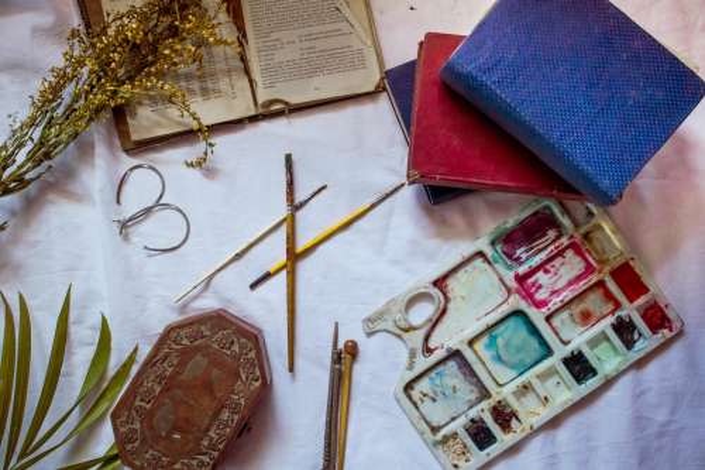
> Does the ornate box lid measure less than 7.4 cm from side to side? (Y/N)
N.
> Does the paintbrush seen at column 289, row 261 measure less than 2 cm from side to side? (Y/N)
Y.
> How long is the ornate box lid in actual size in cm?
15.1
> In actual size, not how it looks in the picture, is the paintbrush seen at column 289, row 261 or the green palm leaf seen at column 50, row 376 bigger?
paintbrush
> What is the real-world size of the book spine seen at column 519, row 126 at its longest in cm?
17.2
